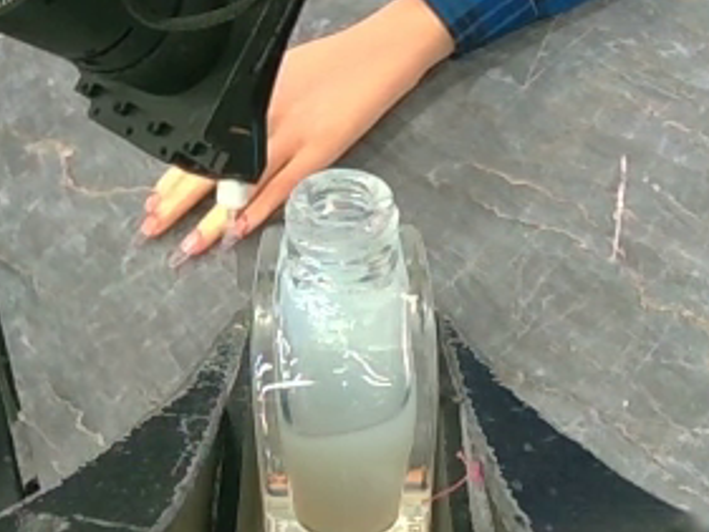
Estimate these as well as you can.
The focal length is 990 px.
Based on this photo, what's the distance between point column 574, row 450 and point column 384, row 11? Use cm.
Roughly 48.0 cm.

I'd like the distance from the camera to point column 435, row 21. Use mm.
Roughly 545 mm from the viewpoint.

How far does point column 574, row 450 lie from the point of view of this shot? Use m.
Somewhere near 0.103 m.

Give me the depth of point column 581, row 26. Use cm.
Point column 581, row 26 sits about 57.2 cm away.

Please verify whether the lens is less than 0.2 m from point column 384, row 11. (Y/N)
N

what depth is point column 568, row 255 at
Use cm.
About 48.2 cm.

